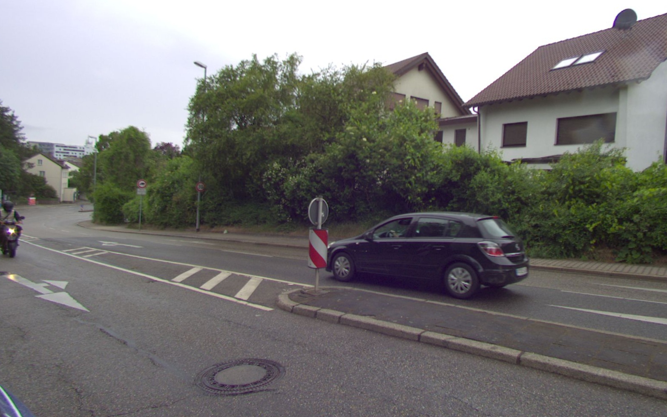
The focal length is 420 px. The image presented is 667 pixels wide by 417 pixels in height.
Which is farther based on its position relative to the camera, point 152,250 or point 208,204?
point 208,204

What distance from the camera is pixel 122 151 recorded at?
48014 mm

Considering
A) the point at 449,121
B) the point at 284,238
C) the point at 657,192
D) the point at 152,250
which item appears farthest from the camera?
the point at 449,121

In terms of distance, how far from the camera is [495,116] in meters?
24.8

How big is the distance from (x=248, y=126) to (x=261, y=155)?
2.17 m

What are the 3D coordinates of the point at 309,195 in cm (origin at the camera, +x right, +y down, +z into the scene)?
(-112, -59, 1960)

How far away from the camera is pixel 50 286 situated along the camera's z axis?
27.5 feet

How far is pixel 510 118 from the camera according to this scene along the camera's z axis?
939 inches

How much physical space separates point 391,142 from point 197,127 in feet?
40.2

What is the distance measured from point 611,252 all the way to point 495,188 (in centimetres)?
393

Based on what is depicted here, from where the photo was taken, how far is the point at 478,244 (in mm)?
6743

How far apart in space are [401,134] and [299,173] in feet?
21.3

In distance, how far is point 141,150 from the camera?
48760mm

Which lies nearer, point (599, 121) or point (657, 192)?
point (657, 192)

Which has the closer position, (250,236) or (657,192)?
(657,192)

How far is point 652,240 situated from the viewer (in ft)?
35.7

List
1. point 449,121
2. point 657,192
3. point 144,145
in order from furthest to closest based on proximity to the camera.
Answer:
point 144,145, point 449,121, point 657,192

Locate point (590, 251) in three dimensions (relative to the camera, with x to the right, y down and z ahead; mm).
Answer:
(7410, 1196, 11975)

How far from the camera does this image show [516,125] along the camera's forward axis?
23.8 m

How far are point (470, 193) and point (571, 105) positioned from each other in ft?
33.8

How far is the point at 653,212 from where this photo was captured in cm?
1086

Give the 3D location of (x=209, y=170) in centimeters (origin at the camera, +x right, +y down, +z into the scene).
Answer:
(-667, -199, 2314)

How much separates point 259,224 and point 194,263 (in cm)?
1177
